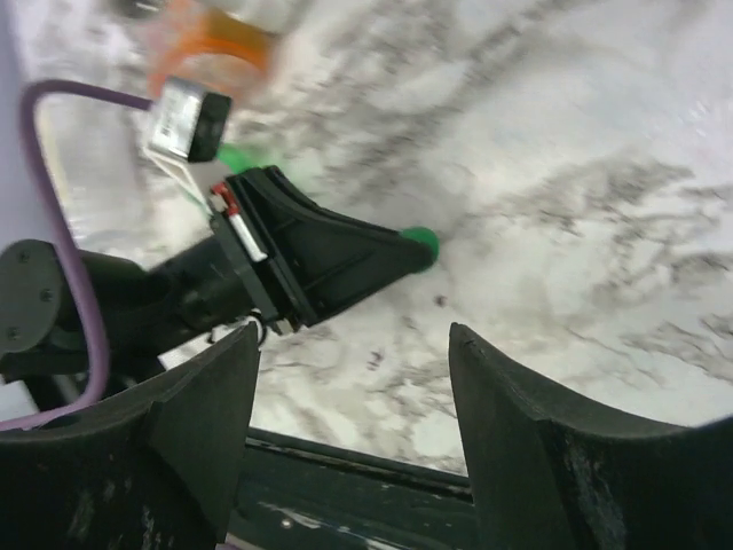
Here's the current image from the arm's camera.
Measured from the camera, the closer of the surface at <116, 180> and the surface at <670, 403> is the surface at <670, 403>.
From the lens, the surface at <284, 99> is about 39.0 centimetres away.
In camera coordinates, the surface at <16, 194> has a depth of 69.0 centimetres.
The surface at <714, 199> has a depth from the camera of 23.3 centimetres.
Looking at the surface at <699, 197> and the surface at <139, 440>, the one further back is the surface at <699, 197>.
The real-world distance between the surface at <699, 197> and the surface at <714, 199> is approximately 0.7 centimetres.
